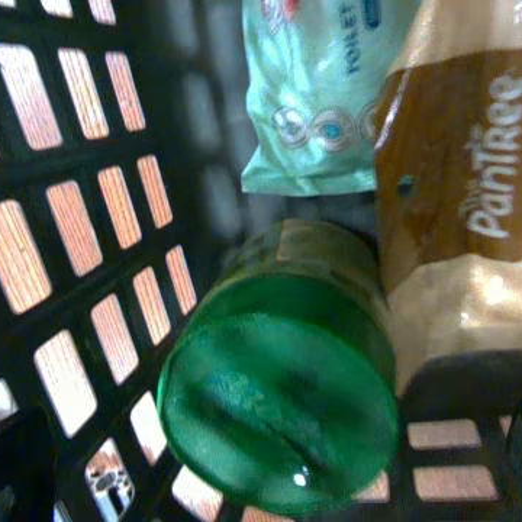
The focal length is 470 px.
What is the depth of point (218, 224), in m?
0.190
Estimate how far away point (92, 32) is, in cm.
14.2
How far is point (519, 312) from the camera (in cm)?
17.2
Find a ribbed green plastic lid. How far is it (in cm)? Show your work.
Location: (279, 408)
Opposite edges: (190, 325), (385, 466)
Apparent span = √((385 − 190)² + (466 − 325)²) = 241 px
Actual span ≈ 6.1 cm
Depth = focal length × actual span / apparent span = 470 × 6.1 / 241 = 11.9 cm
